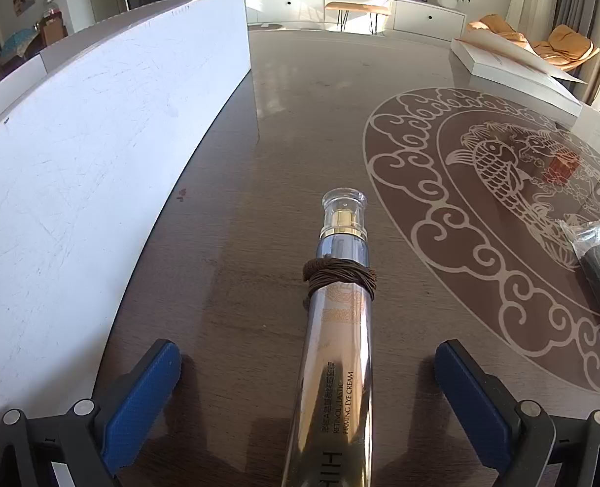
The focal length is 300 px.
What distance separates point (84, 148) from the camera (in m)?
0.093

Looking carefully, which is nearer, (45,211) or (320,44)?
(45,211)

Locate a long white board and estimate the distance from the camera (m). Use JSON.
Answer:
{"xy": [65, 191], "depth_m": 0.086}

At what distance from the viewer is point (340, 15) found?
199.6cm

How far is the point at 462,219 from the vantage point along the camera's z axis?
15.7 centimetres

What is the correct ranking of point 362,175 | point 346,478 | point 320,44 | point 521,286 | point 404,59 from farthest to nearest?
point 320,44 > point 404,59 > point 362,175 > point 521,286 > point 346,478

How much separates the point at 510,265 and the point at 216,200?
16.9 cm

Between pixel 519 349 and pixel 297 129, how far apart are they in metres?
0.198

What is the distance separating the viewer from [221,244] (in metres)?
0.149

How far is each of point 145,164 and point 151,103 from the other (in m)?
0.033

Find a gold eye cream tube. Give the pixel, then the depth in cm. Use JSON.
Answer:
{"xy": [333, 373], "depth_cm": 8.8}

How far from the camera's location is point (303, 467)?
0.232 ft

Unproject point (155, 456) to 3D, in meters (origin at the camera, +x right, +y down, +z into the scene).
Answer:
(-0.058, 0.082, 0.087)

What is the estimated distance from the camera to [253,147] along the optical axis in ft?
0.654

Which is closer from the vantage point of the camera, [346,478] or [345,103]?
[346,478]

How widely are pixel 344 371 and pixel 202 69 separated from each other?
0.694 feet

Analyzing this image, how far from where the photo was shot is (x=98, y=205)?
0.352 ft

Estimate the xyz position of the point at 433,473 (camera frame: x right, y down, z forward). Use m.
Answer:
(0.050, 0.086, 0.081)

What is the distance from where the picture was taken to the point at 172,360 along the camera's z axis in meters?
0.102
